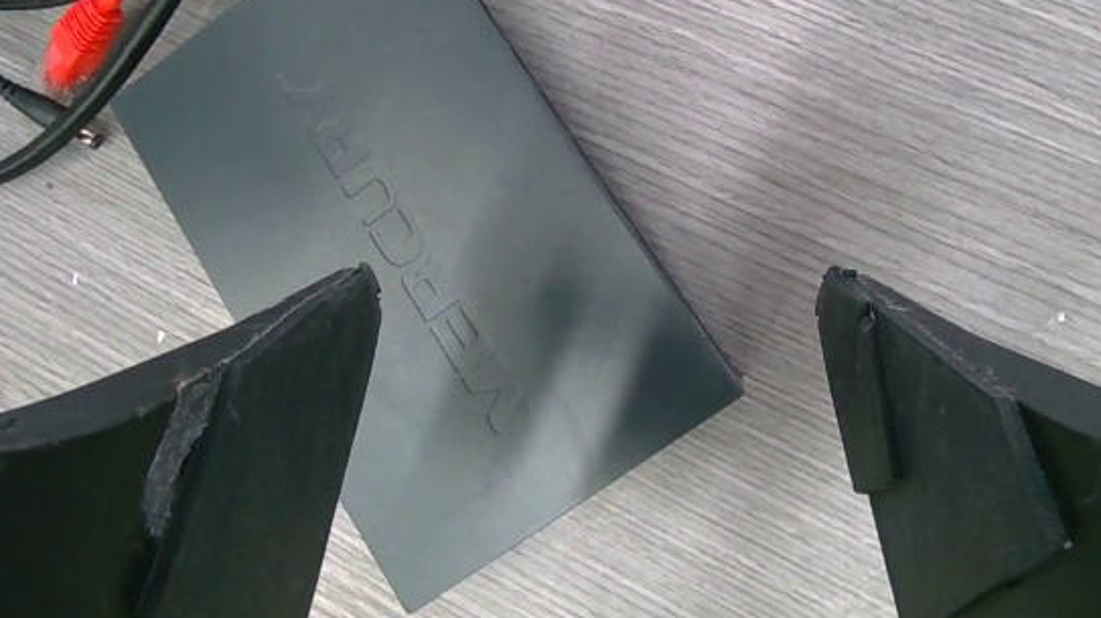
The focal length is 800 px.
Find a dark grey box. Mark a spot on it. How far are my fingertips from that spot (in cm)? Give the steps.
Where the fingertips would meet: pixel (598, 297), depth ≈ 14.9 cm
Dark grey box: pixel (351, 120), depth ≈ 20.4 cm
Forward = object depth - fingertip depth = 20.4 - 14.9 = 5.5 cm
Right of the fingertips ≈ -6.4 cm
Down from the fingertips ≈ -3.9 cm
Distance = √(forward² + right² + down²) = √(5.5² + (-6.4)² + (-3.9)²) = 9.3 cm
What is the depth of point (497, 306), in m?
0.194
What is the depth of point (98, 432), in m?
0.073
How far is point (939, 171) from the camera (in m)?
0.203
